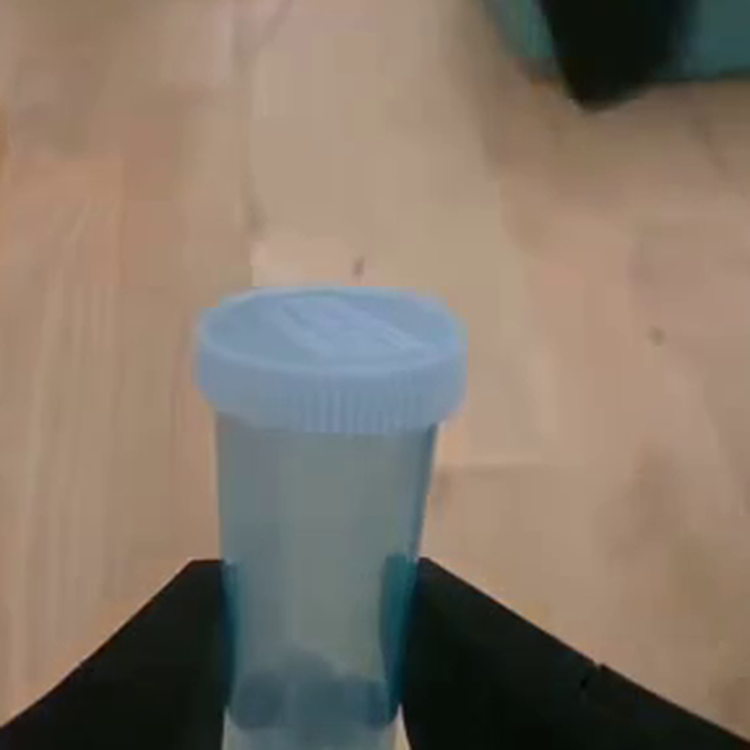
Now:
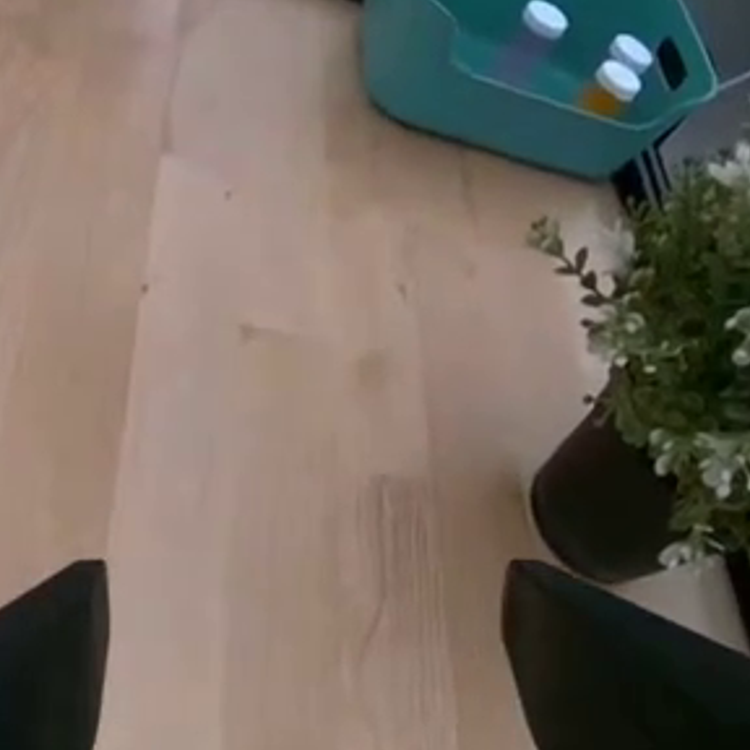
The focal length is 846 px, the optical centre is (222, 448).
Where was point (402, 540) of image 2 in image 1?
out of view
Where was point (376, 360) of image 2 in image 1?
[655, 469]
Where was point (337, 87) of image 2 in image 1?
[472, 61]
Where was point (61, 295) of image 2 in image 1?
[150, 506]
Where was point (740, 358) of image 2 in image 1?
out of view
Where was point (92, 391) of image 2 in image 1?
hidden
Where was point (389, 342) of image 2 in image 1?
[666, 431]
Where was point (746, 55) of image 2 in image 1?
out of view
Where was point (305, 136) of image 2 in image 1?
[448, 145]
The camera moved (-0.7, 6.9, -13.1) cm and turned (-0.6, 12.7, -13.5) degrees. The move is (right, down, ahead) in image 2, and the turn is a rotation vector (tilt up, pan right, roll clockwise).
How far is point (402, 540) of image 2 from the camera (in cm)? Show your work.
Same point in image 1: out of view, so can't triangulate
Estimated depth ≈ 35.5 cm
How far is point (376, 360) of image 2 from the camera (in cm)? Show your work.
Same point in image 1: (655, 469)
Lens distortion: small
With the camera's turn undone = (655, 469) rotated by (0.6, -12.7, 13.5) degrees = (427, 530)
Shift in y = 530 − 360 = 170 px
Pixels from centre = 530 − 448 = 82 px
Depth = (focal length × move down − pixels from centre × move ahead) / shift = (846 × 6.9 − 82 × (-13.1)) / 170 = (5837.4 − (-1074.2)) / 170 = 6911.6 / 170 = 40.7 cm
